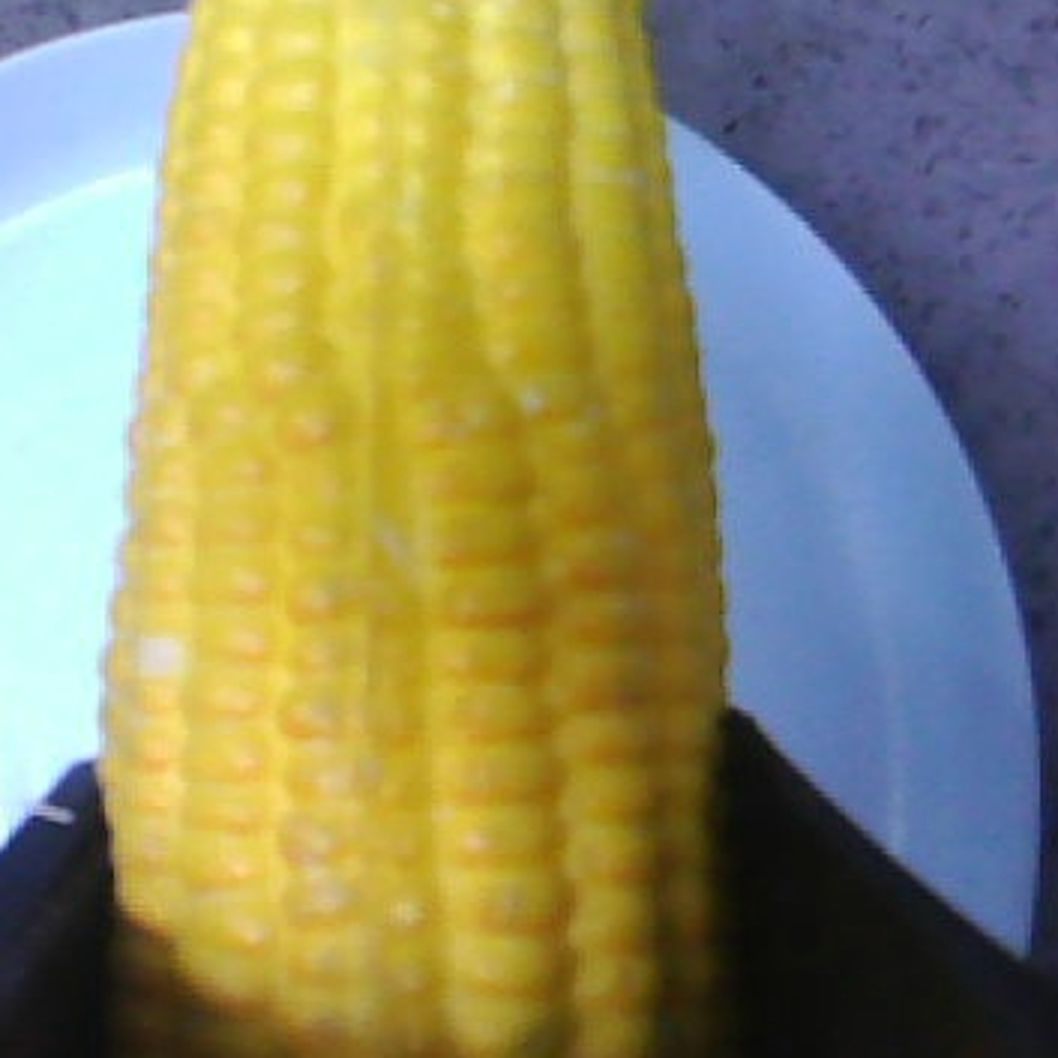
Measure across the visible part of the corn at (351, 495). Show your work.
Real size ≈ 4.0 cm
Endpoints: (130, 500), (711, 487)
Size in pixels = √((711 − 130)² + (500 − 487)²) = 581 px
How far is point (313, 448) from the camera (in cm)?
9.4
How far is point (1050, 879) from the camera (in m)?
0.187
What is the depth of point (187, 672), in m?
0.093
